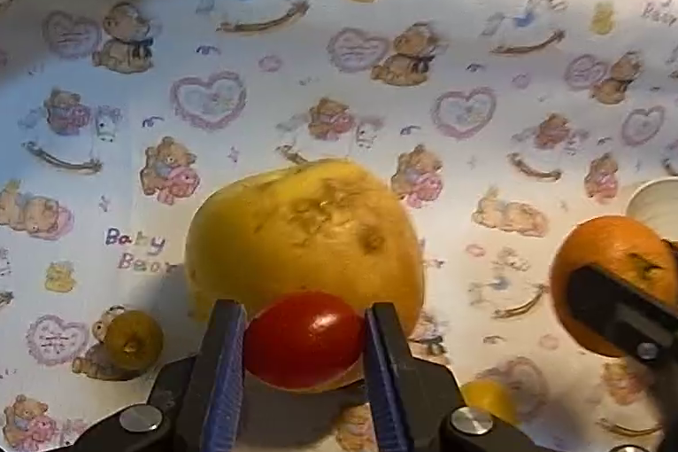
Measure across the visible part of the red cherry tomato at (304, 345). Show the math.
Real span: about 2.2 cm
Opposite edges: (304, 291), (304, 392)
Span in pixels = 392 - 291 = 101 px
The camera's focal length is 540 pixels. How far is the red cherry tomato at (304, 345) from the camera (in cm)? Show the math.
Depth = focal length * real span / span in pixels = 540 * 2.2 / 101 = 11.8 cm
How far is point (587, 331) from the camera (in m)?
0.152
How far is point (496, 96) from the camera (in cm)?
27.1
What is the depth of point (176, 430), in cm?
7.4
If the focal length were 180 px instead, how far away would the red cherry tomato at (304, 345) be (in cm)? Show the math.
Depth = focal length * real span / span in pixels = 180 * 2.2 / 101 = 3.9 cm
